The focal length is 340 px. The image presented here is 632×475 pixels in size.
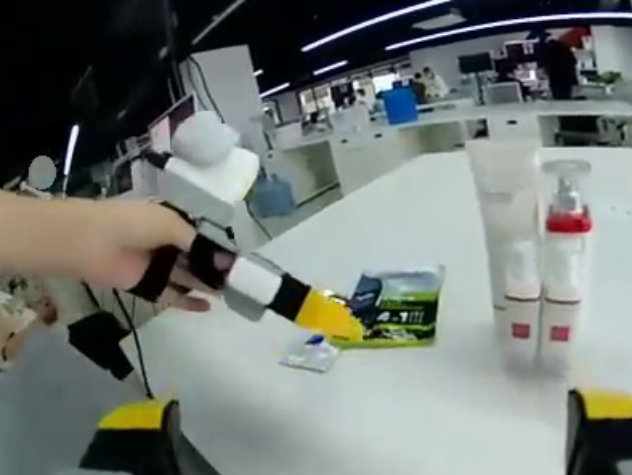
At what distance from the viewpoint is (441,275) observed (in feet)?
1.369

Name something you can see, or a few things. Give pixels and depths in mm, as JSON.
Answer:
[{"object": "pump bottle", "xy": [563, 270], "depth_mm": 180}, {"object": "tube", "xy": [502, 227], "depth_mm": 240}, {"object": "short bottle", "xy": [522, 312], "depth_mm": 206}]

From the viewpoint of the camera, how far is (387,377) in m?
0.287

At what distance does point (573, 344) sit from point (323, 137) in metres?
3.277

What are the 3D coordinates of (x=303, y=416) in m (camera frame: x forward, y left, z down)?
(0.274, 0.016, 0.160)

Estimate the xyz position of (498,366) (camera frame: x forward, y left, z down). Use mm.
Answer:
(247, -156, 114)

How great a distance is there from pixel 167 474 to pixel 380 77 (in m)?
5.837

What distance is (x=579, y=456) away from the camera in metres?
0.054

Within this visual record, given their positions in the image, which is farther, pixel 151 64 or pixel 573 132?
pixel 573 132

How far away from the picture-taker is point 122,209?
0.667ft

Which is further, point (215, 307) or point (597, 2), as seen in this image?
point (597, 2)

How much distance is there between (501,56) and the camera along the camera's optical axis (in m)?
3.810

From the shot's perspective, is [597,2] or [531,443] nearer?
[531,443]

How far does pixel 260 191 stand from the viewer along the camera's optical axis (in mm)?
3734

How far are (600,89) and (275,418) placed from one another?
13.134 feet

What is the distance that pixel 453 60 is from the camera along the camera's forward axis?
4.612 m

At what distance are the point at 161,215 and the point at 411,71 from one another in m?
5.733

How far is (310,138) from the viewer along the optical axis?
3.470 m
